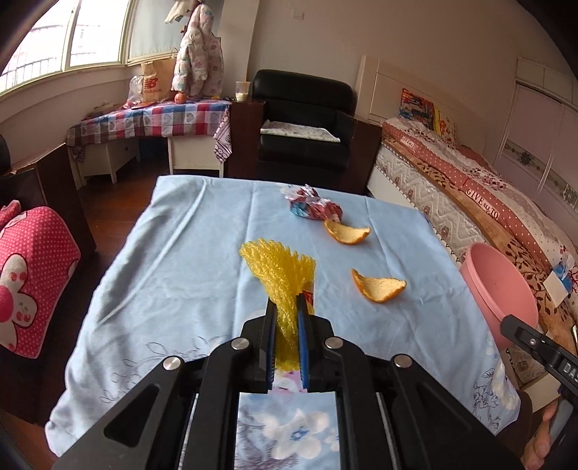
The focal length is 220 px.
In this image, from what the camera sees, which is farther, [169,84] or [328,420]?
[169,84]

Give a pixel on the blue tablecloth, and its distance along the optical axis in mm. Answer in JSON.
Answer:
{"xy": [180, 260], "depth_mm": 245}

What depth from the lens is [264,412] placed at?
0.14 metres

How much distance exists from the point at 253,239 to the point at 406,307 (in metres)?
0.22

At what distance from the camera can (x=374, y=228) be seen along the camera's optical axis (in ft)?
1.19

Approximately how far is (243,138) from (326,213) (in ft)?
3.49

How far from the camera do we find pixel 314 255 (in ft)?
0.95

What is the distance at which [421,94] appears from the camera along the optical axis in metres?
1.40

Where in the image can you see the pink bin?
(498, 286)

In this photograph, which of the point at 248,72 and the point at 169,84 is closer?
the point at 169,84

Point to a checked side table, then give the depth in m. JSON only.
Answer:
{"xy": [151, 119], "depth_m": 1.010}

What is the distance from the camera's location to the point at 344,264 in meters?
0.28

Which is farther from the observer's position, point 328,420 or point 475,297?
point 475,297

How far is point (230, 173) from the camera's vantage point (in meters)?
1.31

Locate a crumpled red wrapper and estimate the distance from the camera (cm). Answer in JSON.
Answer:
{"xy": [312, 208], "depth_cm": 32.7}

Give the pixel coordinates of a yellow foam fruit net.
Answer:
(280, 268)

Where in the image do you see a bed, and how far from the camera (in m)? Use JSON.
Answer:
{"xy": [469, 195], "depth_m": 0.642}

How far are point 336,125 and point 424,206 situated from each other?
97.8 cm

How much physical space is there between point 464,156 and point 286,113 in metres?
1.24

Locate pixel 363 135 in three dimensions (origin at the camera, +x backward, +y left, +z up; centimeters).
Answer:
(-117.8, -46.0, 66.6)

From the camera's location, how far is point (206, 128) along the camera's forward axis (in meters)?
1.12

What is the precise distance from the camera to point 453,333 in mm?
213

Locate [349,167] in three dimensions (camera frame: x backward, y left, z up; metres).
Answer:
(-1.314, -0.394, 0.493)
